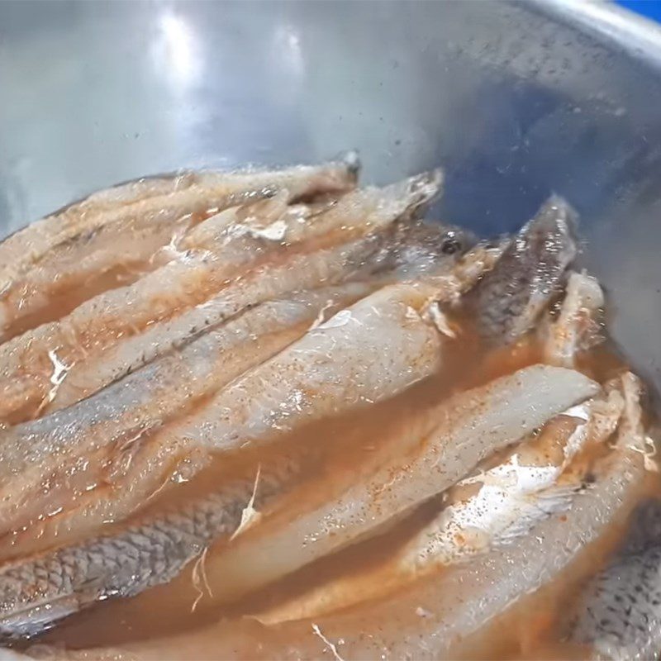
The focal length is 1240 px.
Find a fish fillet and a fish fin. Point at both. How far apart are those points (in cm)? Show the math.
Fish fillet: pixel (402, 474), depth ≈ 41.5 cm
Fish fin: pixel (538, 511), depth ≈ 40.8 cm
Difference in the image plane ≈ 4.6 cm
Depth difference = 41.5 - 40.8 = 0.7 cm
Straight-line distance = √(difference in the image plane² + depth difference²) = √(4.6² + 0.7²) = 4.7 cm
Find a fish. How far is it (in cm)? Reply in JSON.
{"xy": [169, 457], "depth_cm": 41.9}
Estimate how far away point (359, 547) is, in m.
0.407
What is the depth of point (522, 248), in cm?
48.4
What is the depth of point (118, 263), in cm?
50.2
